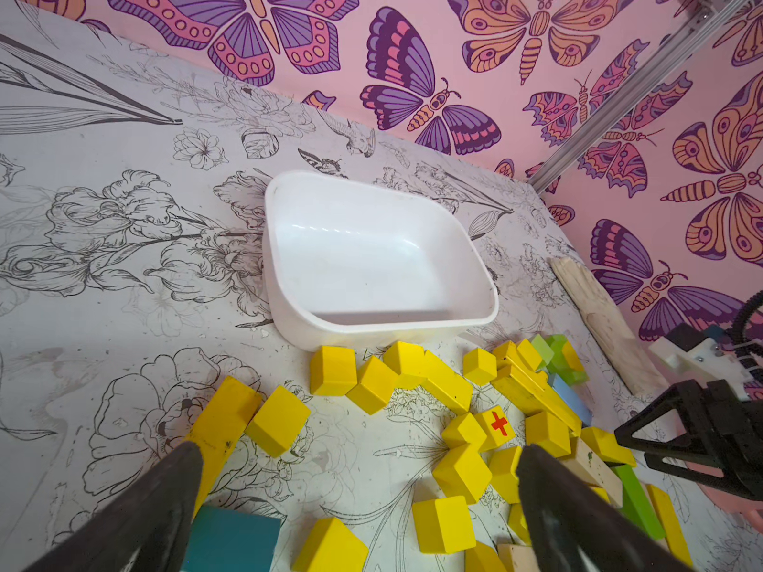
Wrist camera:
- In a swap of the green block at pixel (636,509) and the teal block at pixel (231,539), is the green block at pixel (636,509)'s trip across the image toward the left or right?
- left
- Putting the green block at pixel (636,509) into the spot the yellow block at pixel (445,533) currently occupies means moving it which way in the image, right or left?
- left
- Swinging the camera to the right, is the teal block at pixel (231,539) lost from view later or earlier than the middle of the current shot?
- earlier
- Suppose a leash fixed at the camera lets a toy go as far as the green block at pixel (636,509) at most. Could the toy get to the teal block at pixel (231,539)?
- yes
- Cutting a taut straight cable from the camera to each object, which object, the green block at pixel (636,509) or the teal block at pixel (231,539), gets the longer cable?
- the green block
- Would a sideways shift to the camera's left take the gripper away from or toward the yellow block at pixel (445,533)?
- away from
